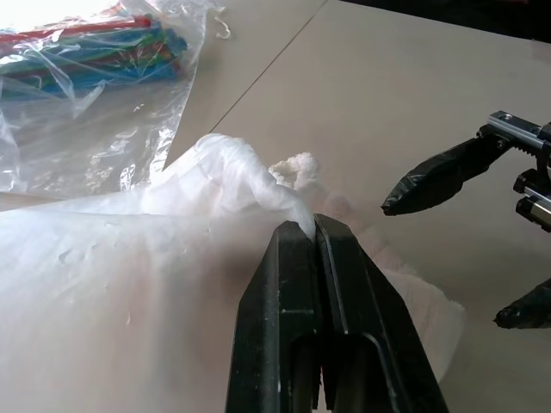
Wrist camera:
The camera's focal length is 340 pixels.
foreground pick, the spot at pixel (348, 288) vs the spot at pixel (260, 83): spot at pixel (348, 288)
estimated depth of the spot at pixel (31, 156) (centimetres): 24.0
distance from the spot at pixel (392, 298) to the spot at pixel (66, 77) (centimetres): 32.9
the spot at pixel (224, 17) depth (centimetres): 42.8
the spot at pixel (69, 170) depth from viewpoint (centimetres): 24.3
